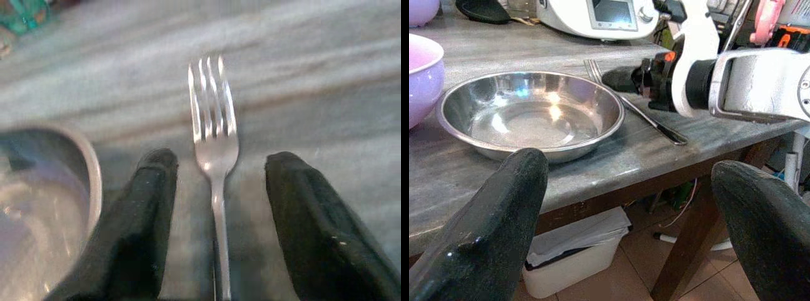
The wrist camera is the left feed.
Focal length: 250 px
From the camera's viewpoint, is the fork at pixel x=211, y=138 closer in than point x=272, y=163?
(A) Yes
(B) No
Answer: (B) No
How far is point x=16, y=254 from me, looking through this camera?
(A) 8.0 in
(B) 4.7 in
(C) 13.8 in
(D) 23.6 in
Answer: (B) 4.7 in
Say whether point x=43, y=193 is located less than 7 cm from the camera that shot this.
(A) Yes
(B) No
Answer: (B) No
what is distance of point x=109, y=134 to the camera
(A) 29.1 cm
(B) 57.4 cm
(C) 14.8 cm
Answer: (C) 14.8 cm
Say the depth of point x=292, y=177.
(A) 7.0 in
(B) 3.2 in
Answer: (B) 3.2 in
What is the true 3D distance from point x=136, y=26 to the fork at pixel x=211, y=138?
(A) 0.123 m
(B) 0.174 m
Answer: (B) 0.174 m
